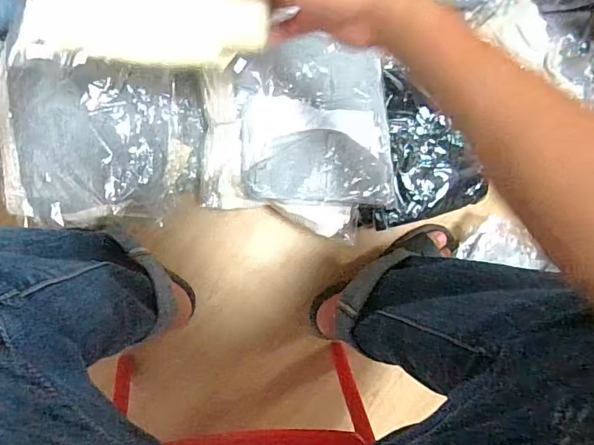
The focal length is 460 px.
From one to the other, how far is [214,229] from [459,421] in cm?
46.9

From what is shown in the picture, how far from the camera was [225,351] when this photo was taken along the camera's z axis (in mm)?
729

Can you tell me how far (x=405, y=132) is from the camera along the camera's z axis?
728mm

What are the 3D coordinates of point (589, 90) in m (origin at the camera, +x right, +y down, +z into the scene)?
(0.442, -0.200, 0.744)

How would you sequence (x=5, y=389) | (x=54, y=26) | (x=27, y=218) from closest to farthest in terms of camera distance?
(x=5, y=389) → (x=54, y=26) → (x=27, y=218)

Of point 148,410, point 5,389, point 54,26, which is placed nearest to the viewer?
point 5,389

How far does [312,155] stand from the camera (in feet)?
2.00

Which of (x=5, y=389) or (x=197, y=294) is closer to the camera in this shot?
(x=5, y=389)

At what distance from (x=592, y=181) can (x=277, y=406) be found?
0.62 metres

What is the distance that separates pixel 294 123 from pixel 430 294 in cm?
27.5

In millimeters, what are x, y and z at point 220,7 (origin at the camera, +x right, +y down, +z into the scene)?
(-64, -177, 383)

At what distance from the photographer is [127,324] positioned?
474 millimetres

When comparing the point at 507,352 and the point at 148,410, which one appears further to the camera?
the point at 148,410

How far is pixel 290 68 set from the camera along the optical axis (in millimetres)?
605

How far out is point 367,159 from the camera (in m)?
0.63

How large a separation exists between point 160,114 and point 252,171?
0.14 metres

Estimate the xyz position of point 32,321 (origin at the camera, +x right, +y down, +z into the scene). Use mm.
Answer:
(-187, 70, 314)

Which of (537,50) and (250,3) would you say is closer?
(250,3)

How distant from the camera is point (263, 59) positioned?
0.61 metres

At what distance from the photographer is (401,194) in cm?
73.9

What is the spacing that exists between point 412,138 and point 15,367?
0.61 meters

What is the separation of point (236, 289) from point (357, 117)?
12.38 inches

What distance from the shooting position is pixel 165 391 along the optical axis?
68.8 centimetres
